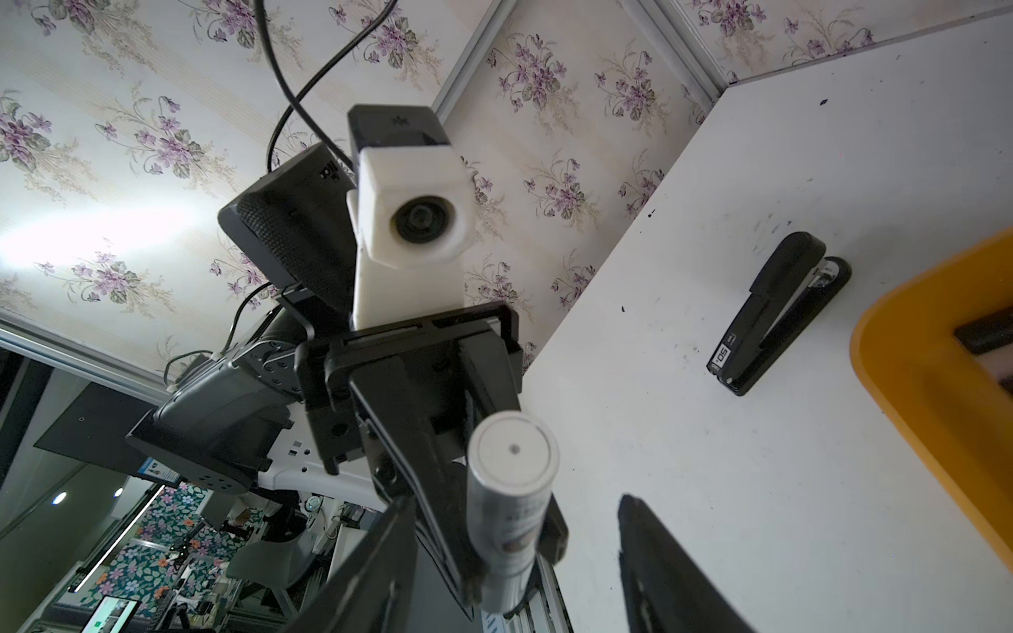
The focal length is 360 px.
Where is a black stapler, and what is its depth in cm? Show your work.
Position in the image: (800, 280)
Opposite edges: (750, 292), (797, 335)
Apparent size = √((797 − 750)² + (335 − 292)²) = 64 px
True size ≈ 5.8 cm
Depth = focal length × true size / apparent size = 360 × 5.8 / 64 = 32.6 cm
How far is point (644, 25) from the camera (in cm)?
63.3
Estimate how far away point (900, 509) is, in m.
0.236
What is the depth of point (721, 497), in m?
0.325
